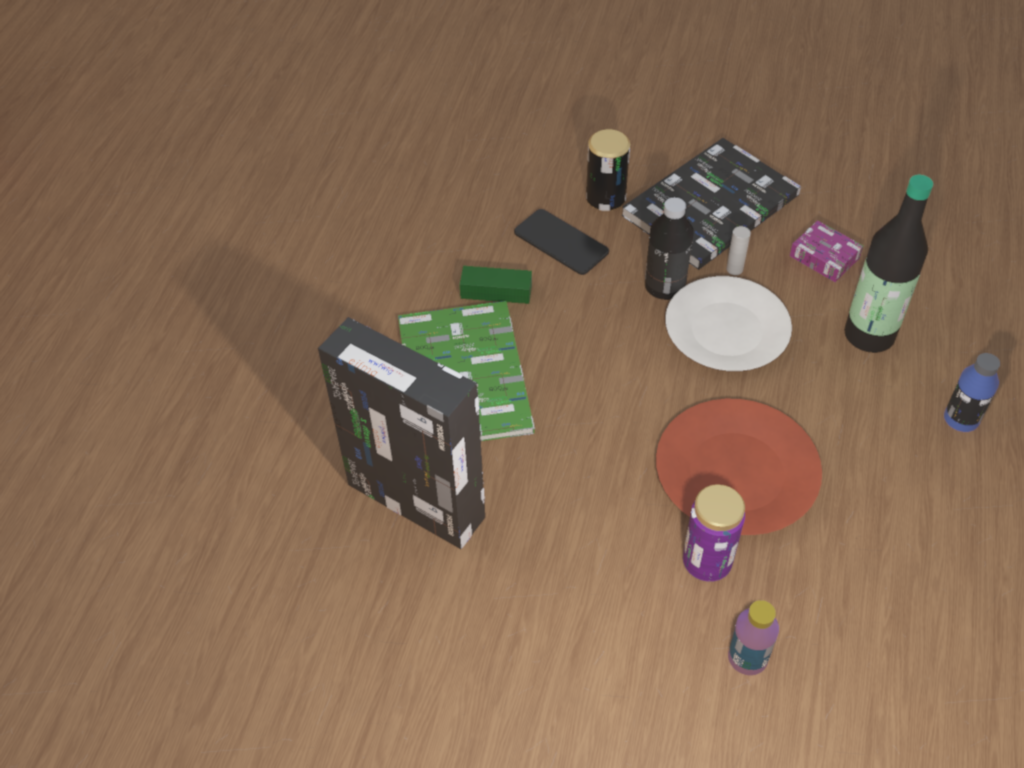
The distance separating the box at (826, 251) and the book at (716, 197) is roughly 0.20 m.
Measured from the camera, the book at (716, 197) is 1.94 m away.
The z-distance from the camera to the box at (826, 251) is 1.85 m.
